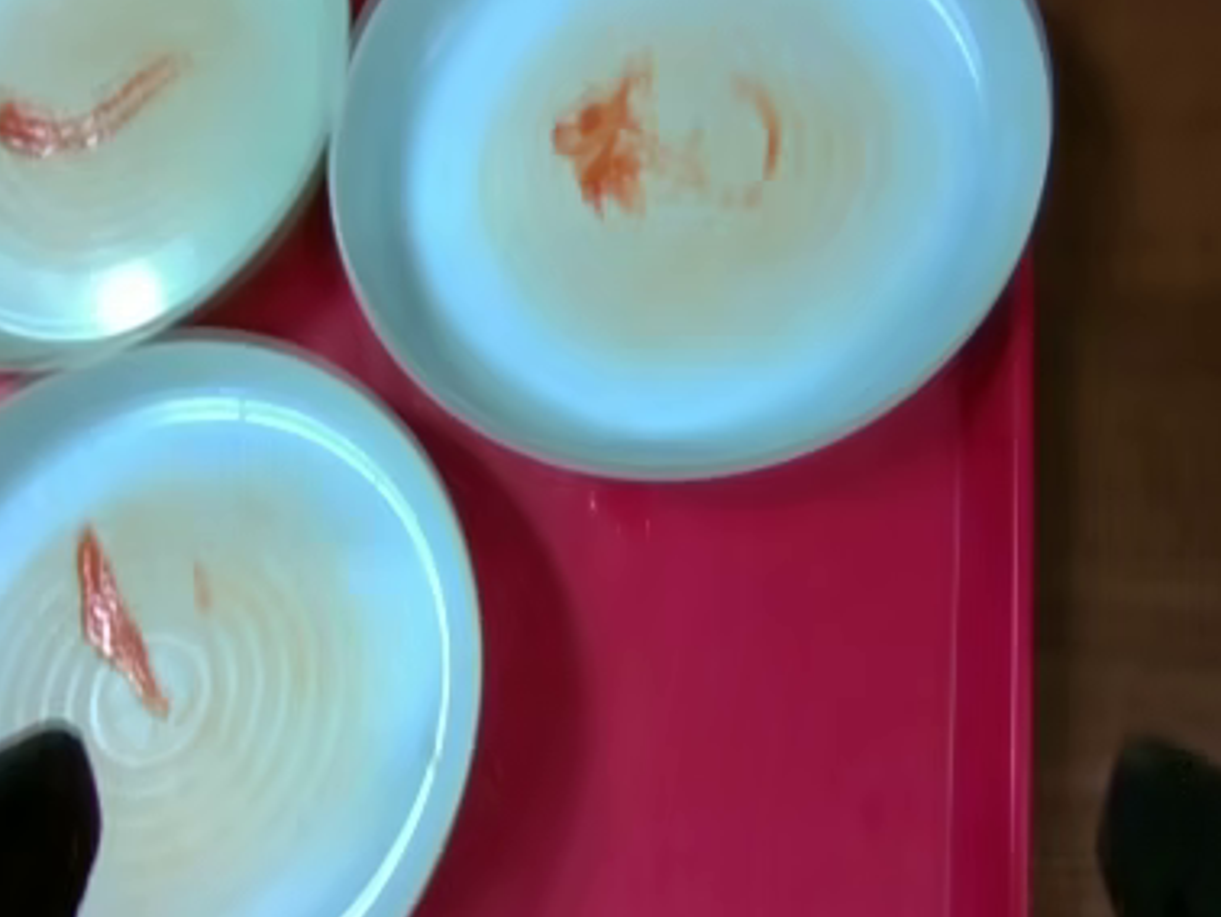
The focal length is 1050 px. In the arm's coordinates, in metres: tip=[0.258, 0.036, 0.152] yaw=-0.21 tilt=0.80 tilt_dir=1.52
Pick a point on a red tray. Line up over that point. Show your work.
Red tray: pixel (747, 799)
Spot straight below the gripper: (707, 785)
Error right in the image ≈ 0.009 m
Error up in the image ≈ -0.002 m
Image right, in the arm's axes = (cos(yaw), sin(yaw)) = (cos(-0.21), sin(-0.21)) = (0.978, -0.208)
Image up, in the arm's axes = (-sin(yaw), cos(yaw)) = (0.208, 0.978)
Move = error right * image right + error up * image up = 0.009 * (0.978, -0.208) + (-0.002) * (0.208, 0.978) = (0.008, -0.004) m
Target = tip + move = (0.258, 0.036) + (0.008, -0.004) = (0.266, 0.032) m
Distance to move = sqrt(0.008^2 + (-0.004)^2) = 0.009 m
Lined up to begin with (within 0.02 m)? 0.009 < 0.02, so yes
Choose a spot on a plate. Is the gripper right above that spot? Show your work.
Plate: pixel (201, 453)
Spot straight below the gripper: (707, 785)
Error right in the image ≈ -0.133 m
Error up in the image ≈ 0.083 m
Image right, in the arm's axes = (cos(yaw), sin(yaw)) = (cos(-0.21), sin(-0.21)) = (0.978, -0.208)
Image up, in the arm's axes = (-sin(yaw), cos(yaw)) = (0.208, 0.978)
Move = error right * image right + error up * image up = -0.133 * (0.978, -0.208) + 0.083 * (0.208, 0.978) = (-0.113, 0.109) m
Target = tip + move = (0.258, 0.036) + (-0.113, 0.109) = (0.145, 0.145) m
Distance to move = sqrt((-0.113)^2 + 0.109^2) = 0.157 m
Lined up (within 0.02 m)? 0.157 >= 0.02, so no
